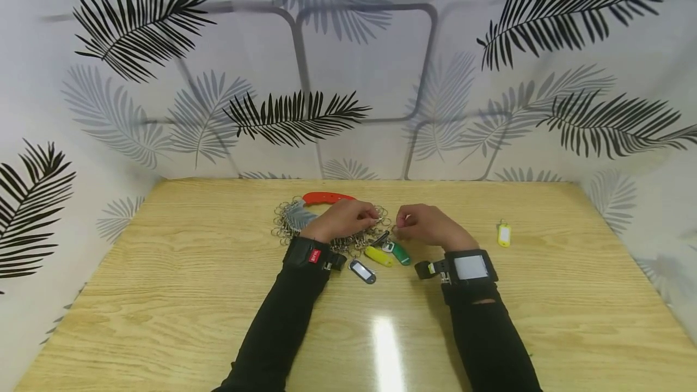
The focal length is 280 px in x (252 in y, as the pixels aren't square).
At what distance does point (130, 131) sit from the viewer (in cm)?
53.4

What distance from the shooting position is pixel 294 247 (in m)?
0.442

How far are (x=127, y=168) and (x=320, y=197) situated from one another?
420 millimetres

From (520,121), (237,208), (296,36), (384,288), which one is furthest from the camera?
(237,208)

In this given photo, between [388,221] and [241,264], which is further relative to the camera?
[388,221]

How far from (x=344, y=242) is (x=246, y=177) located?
12.55 inches

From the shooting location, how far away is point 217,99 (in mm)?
491

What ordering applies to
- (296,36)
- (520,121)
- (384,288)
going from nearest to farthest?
(296,36) < (384,288) < (520,121)

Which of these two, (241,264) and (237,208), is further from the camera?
(237,208)

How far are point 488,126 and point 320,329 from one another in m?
0.509

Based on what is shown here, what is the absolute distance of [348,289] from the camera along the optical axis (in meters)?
0.492

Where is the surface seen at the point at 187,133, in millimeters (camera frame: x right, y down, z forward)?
(-320, -140, 564)

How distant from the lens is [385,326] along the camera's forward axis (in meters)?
0.446

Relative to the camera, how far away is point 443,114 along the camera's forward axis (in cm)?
50.1

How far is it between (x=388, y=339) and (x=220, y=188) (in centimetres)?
50.9

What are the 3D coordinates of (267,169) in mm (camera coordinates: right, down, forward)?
(-189, -70, 665)

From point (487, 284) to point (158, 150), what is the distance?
0.685 meters

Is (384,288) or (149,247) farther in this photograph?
(149,247)

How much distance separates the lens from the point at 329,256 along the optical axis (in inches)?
17.85

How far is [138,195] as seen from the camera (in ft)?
2.057

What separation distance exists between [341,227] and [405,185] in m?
0.265

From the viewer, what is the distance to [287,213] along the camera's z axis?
1.906 feet

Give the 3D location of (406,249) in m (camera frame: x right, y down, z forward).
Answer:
(0.113, 0.111, 0.532)
